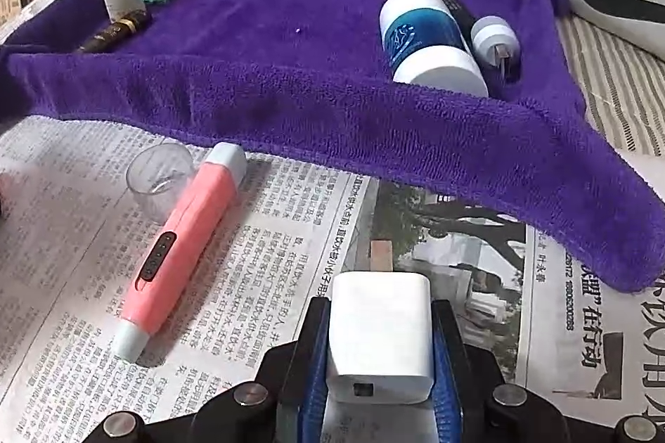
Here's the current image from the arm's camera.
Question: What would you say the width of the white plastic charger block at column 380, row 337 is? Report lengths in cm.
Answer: My estimate is 2.5 cm.

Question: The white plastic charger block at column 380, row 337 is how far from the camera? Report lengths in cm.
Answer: I'd estimate 10.0 cm.

